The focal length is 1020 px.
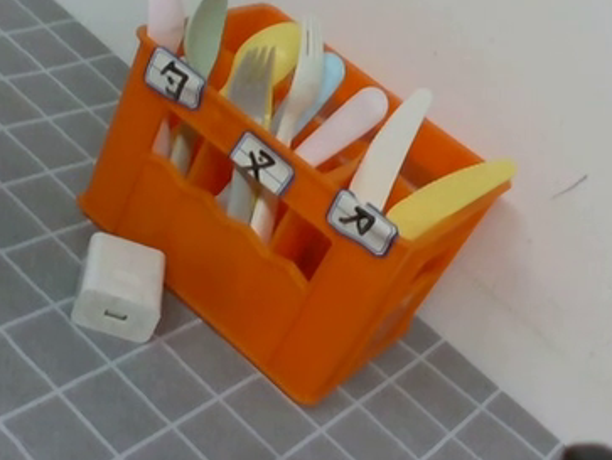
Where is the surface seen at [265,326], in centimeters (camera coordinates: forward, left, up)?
(58.0, 2.3, -5.5)

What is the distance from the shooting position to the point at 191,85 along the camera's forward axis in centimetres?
55.5

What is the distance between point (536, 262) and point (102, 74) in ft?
1.114

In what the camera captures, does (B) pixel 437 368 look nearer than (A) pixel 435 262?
No

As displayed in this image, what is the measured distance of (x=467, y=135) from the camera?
648 millimetres

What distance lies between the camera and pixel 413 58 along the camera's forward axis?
2.154ft

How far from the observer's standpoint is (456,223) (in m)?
0.555

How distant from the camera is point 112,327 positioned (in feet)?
1.826

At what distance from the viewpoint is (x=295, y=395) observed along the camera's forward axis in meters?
0.583

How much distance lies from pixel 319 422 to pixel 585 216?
19.9cm

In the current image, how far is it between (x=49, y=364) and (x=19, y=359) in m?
0.016

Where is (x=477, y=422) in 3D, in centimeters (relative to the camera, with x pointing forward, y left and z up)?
(64.1, -10.5, -11.9)

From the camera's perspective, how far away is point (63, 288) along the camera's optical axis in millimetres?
568

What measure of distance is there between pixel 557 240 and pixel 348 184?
0.139 metres

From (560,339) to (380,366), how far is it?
0.112 metres

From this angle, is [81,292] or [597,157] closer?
[81,292]

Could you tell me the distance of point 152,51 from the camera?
1.832 feet

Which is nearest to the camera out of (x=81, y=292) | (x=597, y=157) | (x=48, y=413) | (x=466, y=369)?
(x=48, y=413)

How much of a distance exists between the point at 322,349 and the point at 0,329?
174 millimetres

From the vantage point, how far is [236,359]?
0.589m

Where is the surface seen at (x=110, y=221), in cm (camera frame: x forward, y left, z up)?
(62.2, 12.0, 0.5)

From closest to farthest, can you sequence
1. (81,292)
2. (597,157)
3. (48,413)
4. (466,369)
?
1. (48,413)
2. (81,292)
3. (597,157)
4. (466,369)

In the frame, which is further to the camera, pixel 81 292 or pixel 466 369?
pixel 466 369
